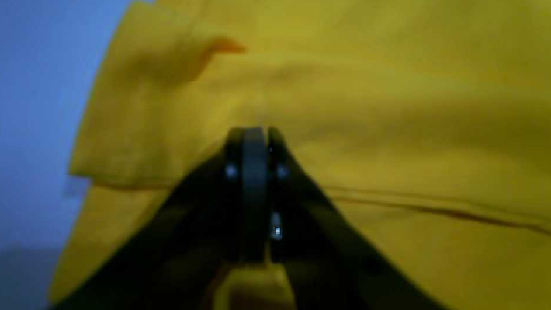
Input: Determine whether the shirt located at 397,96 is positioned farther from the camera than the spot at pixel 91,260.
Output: Yes
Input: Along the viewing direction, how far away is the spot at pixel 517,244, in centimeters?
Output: 12.9 centimeters
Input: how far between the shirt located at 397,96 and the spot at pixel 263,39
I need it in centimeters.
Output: 6.2 centimeters
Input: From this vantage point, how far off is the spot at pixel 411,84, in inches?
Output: 5.3 inches
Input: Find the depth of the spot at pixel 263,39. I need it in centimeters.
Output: 14.4 centimeters
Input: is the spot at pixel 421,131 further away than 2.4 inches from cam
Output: Yes
